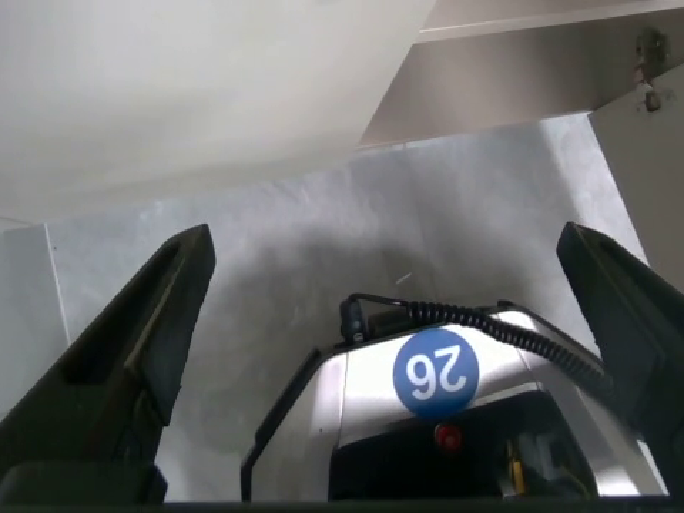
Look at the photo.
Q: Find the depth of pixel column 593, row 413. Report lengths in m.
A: 0.513 meters from the camera.
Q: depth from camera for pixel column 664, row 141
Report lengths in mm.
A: Its depth is about 554 millimeters.
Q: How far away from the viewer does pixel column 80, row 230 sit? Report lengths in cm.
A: That's 65.9 centimeters.
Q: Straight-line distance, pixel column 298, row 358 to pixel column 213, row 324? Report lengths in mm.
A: The distance is about 137 millimeters.
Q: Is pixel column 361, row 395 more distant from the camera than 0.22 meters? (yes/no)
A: yes
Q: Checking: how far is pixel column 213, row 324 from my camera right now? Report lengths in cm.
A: The depth is 68.8 centimeters.
